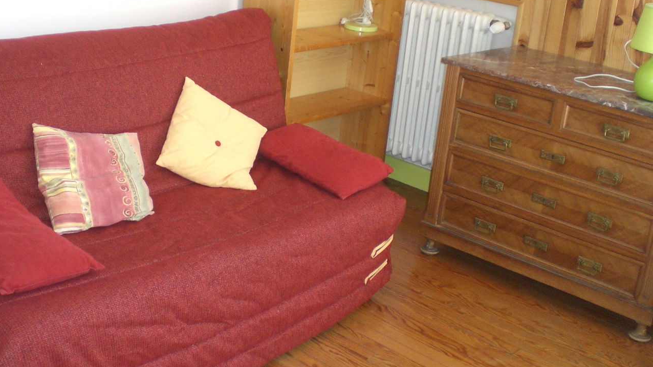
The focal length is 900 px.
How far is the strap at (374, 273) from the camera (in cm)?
360.5
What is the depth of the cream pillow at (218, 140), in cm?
349.7
